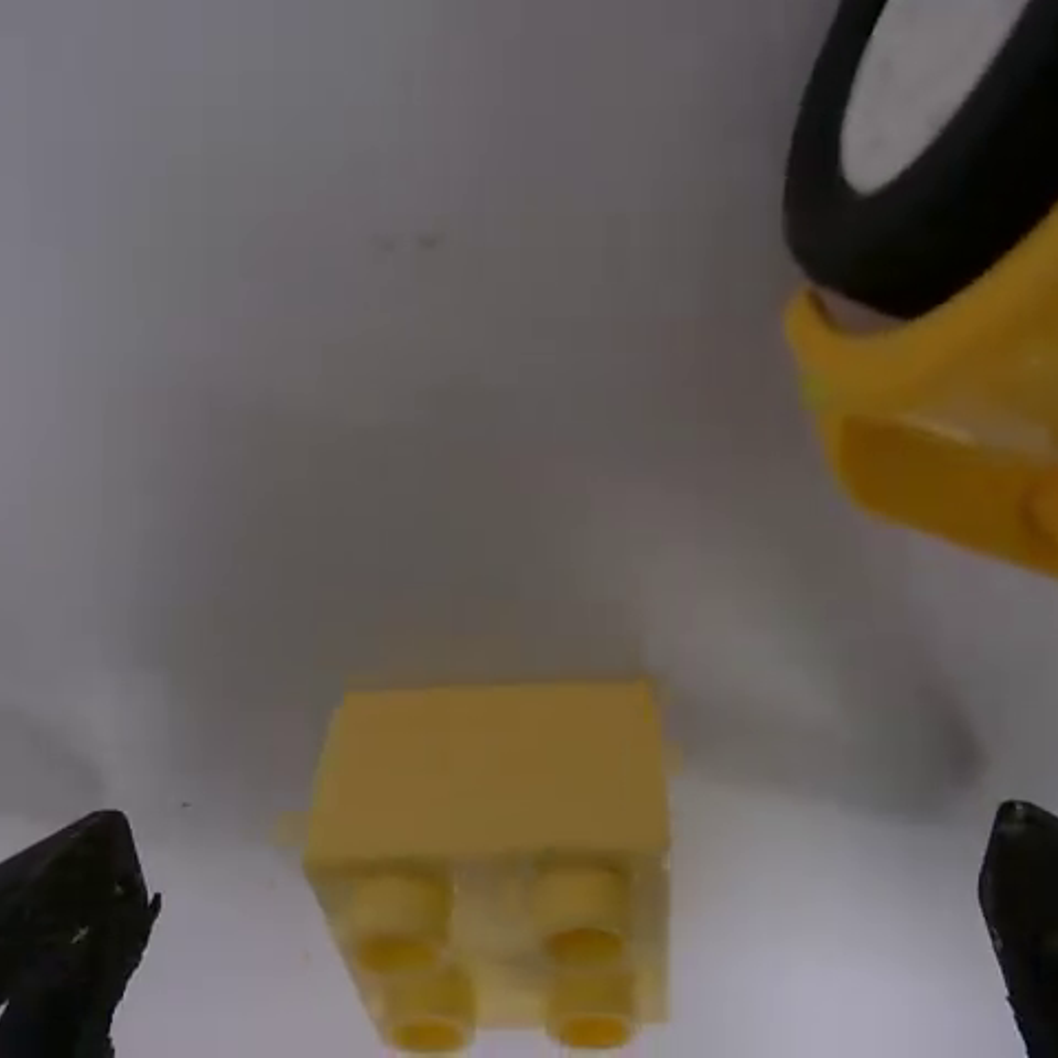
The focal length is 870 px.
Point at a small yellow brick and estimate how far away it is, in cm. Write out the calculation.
Position in the image: (492, 776)
Opposite edges: (308, 875), (669, 862)
Apparent size = sqrt((669 - 308)**2 + (875 - 862)**2) = 361 px
Physical size ~ 3.1 cm
Distance from the camera = focal length * physical size / apparent size = 870 * 3.1 / 361 = 7.5 cm
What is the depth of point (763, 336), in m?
0.06
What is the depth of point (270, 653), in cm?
8.3
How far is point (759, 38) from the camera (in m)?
0.05
